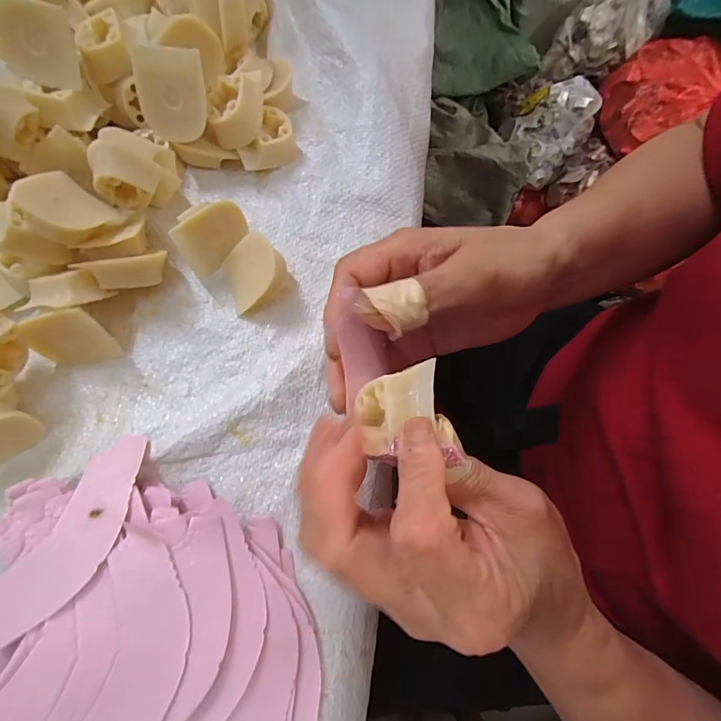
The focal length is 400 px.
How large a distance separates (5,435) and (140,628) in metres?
0.127

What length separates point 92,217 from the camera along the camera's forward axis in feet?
0.767

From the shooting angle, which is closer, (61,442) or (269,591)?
(269,591)

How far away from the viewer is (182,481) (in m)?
0.225

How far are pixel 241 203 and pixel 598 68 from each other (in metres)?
1.082

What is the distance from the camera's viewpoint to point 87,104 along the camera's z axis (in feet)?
0.858

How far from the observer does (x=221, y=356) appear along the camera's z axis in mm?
248

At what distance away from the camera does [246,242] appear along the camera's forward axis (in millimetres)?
249

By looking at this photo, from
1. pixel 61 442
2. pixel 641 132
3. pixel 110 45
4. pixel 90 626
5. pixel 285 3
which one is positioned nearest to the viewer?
pixel 90 626

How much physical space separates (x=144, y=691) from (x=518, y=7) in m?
1.338

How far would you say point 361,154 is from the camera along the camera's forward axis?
0.297 meters

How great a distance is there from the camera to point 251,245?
248mm

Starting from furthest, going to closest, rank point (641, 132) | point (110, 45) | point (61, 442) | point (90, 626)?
point (641, 132) → point (110, 45) → point (61, 442) → point (90, 626)

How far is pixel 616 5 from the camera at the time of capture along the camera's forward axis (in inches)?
36.33

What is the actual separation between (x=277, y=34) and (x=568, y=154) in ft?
2.896

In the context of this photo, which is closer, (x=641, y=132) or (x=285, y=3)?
(x=285, y=3)

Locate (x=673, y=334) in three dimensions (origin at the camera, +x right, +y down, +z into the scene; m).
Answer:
(0.170, -0.013, 0.223)

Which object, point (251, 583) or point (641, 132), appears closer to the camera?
point (251, 583)

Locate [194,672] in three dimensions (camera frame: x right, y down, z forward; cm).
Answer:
(-7.7, 14.4, 17.3)

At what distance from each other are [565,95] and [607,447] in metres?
0.984

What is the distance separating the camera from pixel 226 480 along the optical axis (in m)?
0.226

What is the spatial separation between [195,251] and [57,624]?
0.680 feet

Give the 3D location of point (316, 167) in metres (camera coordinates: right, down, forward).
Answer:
(-0.032, -0.136, 0.294)
